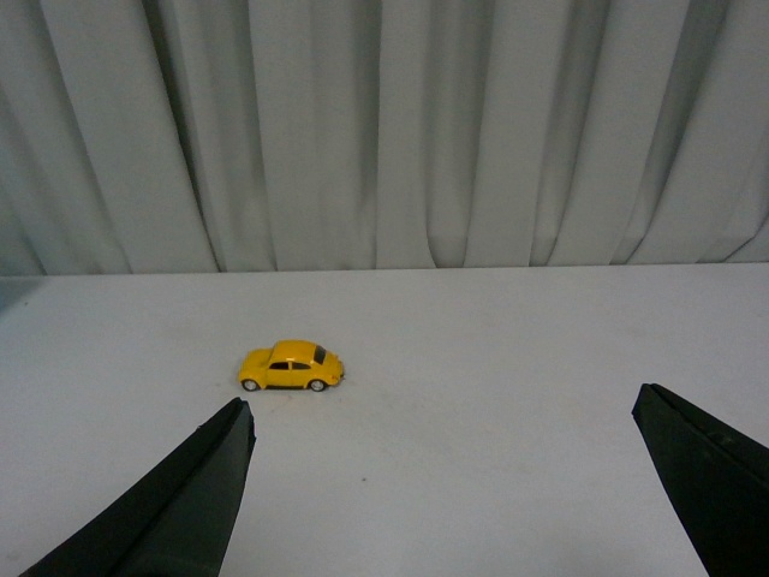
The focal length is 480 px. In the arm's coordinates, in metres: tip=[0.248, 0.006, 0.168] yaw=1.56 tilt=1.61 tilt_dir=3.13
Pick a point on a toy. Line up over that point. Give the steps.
Toy: at (294, 363)
Going straight down, the gripper lands: below the picture
Error right in the picture ≈ -0.098 m
Error up in the picture ≈ 0.294 m
Picture right, in the arm's axes = (cos(yaw), sin(yaw)) = (cos(1.56), sin(1.56)) = (0.011, 1.000)
Picture up, in the arm's axes = (-sin(yaw), cos(yaw)) = (-1.000, 0.011)
Move = error right × picture right + error up × picture up = -0.098 × (0.011, 1.000) + 0.294 × (-1.000, 0.011) = (-0.295, -0.095) m
Target = tip + move = (0.248, 0.006) + (-0.295, -0.095) = (-0.047, -0.089) m
Distance to move = √((-0.295)² + (-0.095)²) = 0.310 m
Lined up already (within 0.02 m)? 0.310 ≥ 0.02, so no
